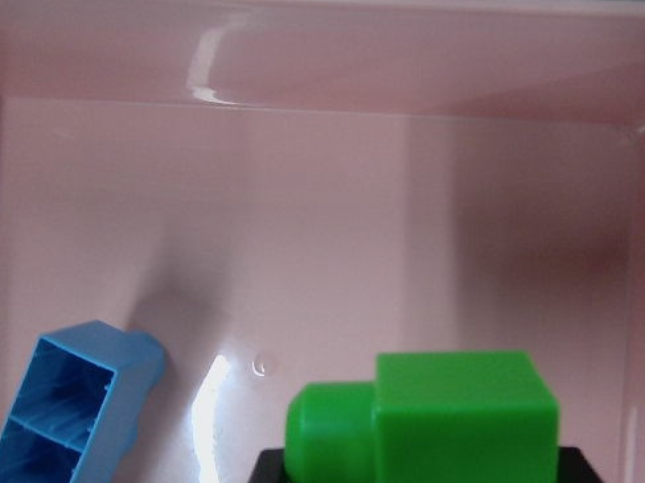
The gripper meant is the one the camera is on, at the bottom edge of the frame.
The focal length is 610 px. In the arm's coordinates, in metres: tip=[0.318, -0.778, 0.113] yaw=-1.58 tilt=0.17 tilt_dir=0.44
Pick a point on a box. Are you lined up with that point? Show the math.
Box: pixel (295, 184)
Where the gripper would land: (419, 481)
Error right in the picture ≈ -0.052 m
Error up in the picture ≈ 0.098 m
Picture right, in the arm's axes = (cos(yaw), sin(yaw)) = (cos(-1.58), sin(-1.58)) = (-0.009, -1.000)
Picture up, in the arm's axes = (-sin(yaw), cos(yaw)) = (1.000, -0.009)
Move = error right × picture right + error up × picture up = -0.052 × (-0.009, -1.000) + 0.098 × (1.000, -0.009) = (0.098, 0.051) m
New position = tip + move = (0.318, -0.778) + (0.098, 0.051) = (0.416, -0.727) m
Distance to move = √(0.098² + 0.051²) = 0.110 m
Lined up (within 0.02 m)? 0.110 ≥ 0.02, so no
